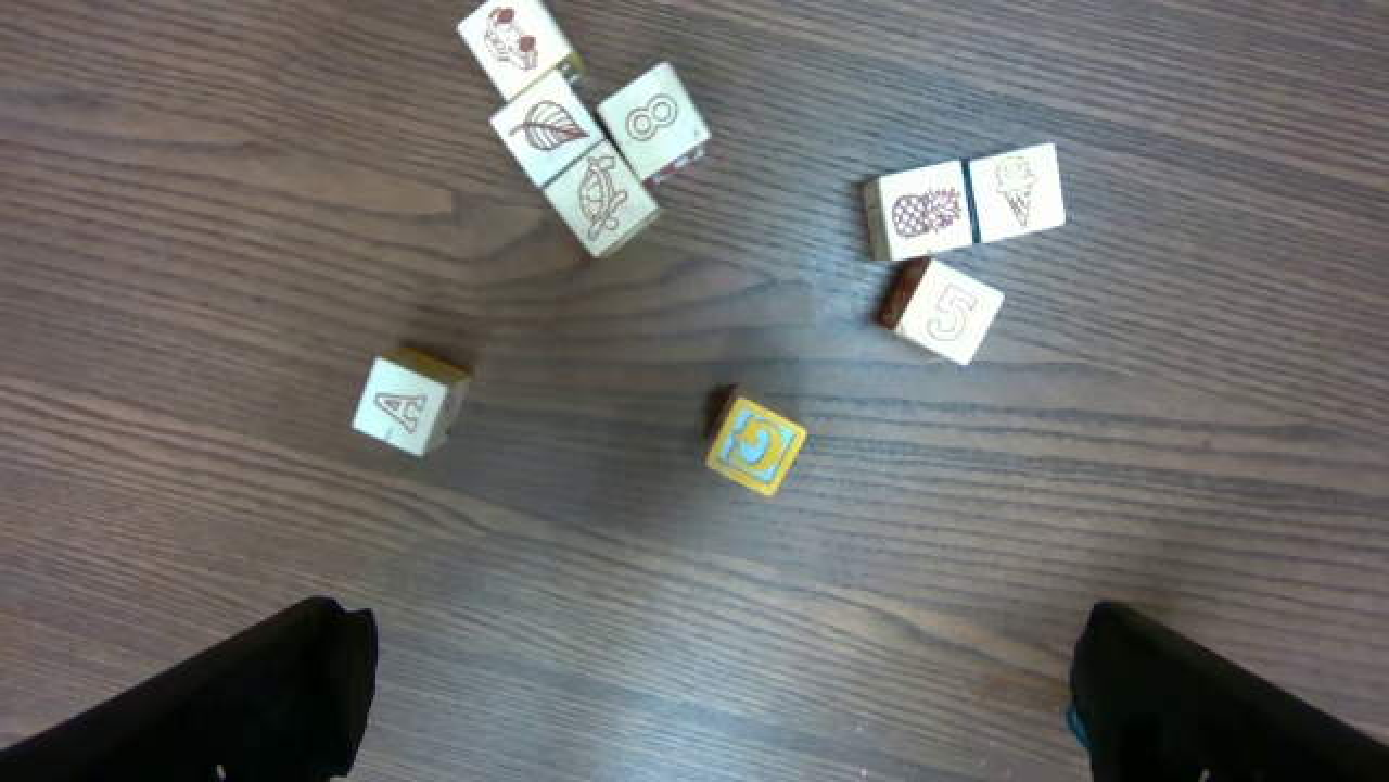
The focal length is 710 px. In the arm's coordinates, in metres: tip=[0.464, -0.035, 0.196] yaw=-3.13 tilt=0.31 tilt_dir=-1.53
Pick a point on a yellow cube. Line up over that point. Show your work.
Yellow cube: at (760, 437)
Going straight down, the gripper lands at: (699, 402)
Offset right in the picture: about 0.023 m
Offset up in the picture: about -0.008 m
Picture right, in the arm's axes = (cos(yaw), sin(yaw)) = (cos(-3.13), sin(-3.13)) = (-1.000, -0.012)
Picture up, in the arm's axes = (-sin(yaw), cos(yaw)) = (0.012, -1.000)
Move = offset right * picture right + offset up * picture up = 0.023 * (-1.000, -0.012) + (-0.008) * (0.012, -1.000) = (-0.023, 0.008) m
Goal = tip + move = (0.464, -0.035) + (-0.023, 0.008) = (0.441, -0.027) m
Distance to move = sqrt((-0.023)^2 + 0.008^2) = 0.024 m
Lined up before moving (within 0.02 m)? 0.024 >= 0.02, so no
